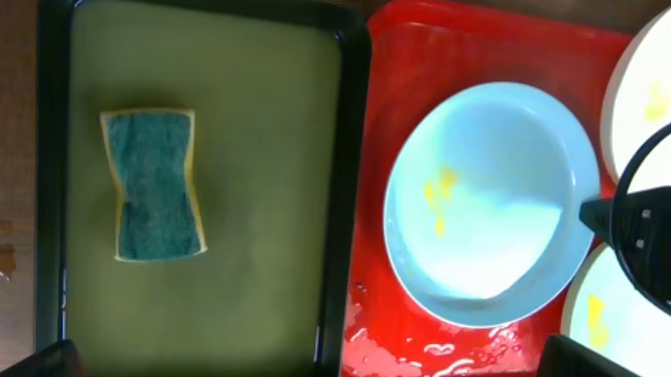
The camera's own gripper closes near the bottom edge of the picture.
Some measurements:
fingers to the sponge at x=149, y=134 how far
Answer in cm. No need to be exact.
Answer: 22
